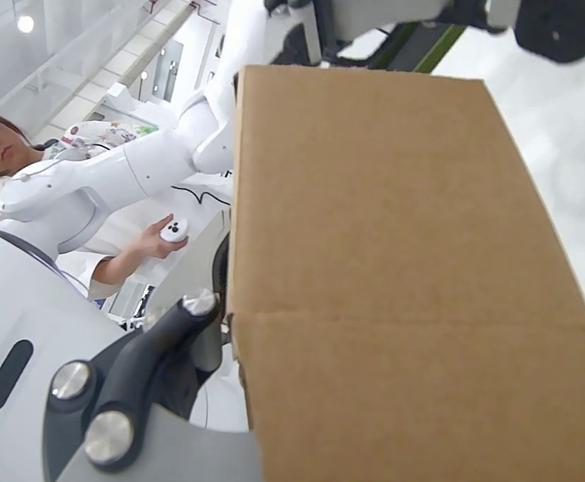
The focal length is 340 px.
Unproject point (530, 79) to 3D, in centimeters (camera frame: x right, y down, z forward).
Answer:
(24.2, -16.3, 33.5)

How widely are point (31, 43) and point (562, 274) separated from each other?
633.6 cm

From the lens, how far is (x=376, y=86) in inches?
4.00

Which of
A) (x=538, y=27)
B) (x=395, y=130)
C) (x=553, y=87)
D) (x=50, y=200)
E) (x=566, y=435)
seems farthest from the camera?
(x=50, y=200)

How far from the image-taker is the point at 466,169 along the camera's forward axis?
89 millimetres

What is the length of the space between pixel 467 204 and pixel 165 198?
2.783 ft

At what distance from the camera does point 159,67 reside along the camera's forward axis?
5656 millimetres

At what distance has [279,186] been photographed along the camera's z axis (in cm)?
7.9

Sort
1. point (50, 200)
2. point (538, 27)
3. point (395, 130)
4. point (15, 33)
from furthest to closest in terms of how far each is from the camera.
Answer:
point (15, 33) > point (50, 200) > point (538, 27) > point (395, 130)

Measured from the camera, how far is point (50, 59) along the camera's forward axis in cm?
447.2

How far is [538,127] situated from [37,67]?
6.357m

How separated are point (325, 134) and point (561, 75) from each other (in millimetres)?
343

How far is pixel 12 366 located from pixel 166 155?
1.100ft

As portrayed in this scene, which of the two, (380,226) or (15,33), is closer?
(380,226)

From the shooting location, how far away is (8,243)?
14.17 inches

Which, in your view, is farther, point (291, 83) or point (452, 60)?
point (452, 60)

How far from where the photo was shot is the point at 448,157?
90 millimetres

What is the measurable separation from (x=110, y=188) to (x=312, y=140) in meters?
0.499

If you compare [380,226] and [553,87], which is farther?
[553,87]

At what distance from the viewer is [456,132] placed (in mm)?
95

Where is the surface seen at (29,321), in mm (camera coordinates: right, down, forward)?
(-277, 88, 328)

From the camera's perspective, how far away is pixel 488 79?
388mm

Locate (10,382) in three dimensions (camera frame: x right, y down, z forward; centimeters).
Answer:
(-27.7, 14.3, 30.4)
